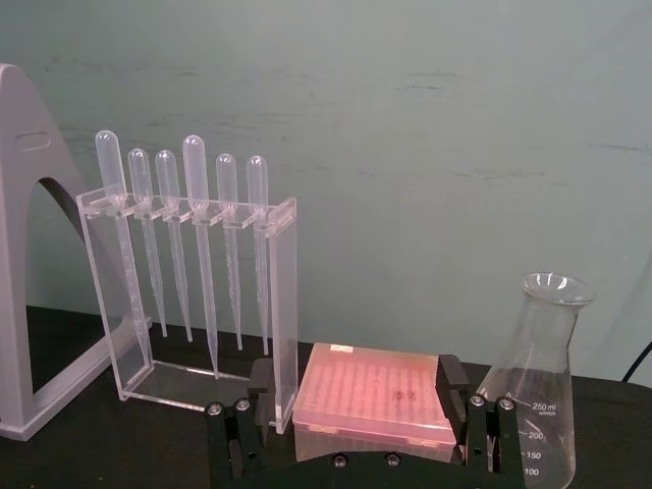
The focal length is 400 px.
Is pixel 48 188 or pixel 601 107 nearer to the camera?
pixel 48 188

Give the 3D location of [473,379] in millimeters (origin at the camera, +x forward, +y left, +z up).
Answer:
(399, -148, -134)

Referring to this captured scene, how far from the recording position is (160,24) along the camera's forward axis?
618 mm

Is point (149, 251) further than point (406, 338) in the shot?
No

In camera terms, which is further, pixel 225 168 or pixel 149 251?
pixel 149 251

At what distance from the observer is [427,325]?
2.454 feet

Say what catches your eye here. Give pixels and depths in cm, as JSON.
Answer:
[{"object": "pink tip box", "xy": [377, 391], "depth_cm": 30.3}]

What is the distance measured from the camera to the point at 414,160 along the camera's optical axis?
636 mm

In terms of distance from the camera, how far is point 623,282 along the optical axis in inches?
25.73

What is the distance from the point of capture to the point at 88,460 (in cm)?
30.1

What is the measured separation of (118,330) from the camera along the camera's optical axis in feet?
1.11

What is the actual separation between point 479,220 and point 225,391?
0.48 metres

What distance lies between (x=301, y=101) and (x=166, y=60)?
227 millimetres

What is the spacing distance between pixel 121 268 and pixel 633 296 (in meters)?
0.76

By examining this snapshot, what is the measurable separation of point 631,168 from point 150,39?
29.92 inches

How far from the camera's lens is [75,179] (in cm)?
33.8

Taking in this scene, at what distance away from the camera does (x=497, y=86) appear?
1.890 feet

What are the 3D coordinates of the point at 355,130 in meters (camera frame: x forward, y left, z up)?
(0.634, -0.047, 0.181)
